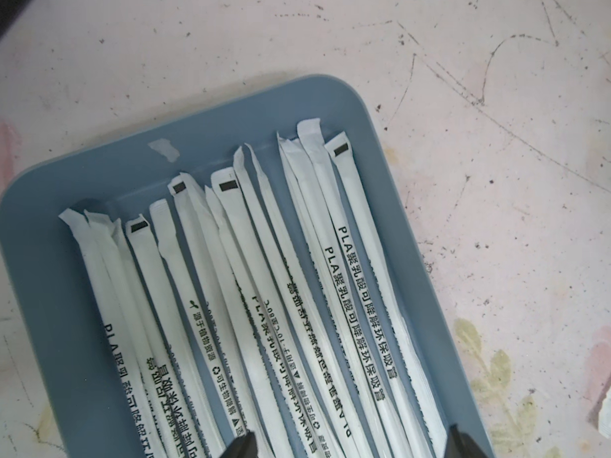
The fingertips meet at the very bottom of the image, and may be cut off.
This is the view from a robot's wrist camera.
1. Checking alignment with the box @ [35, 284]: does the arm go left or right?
left
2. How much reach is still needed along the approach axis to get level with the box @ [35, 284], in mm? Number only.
79
